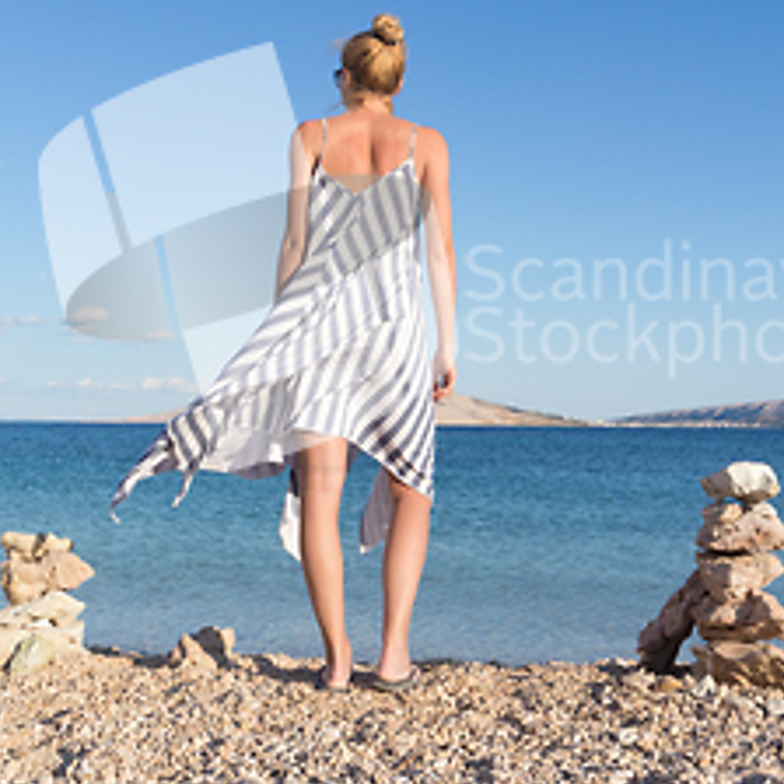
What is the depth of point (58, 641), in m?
5.46
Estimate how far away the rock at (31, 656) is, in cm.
514.1
